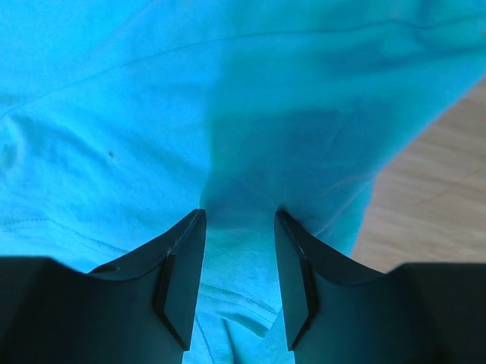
(1) Should the TCP slide left or right to align with the cloth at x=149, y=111?
Solution: Left
(2) What's the forward offset of the cloth from the fingertips along the tool axis? [millimetres] A rough figure will do.
Solution: About 32mm
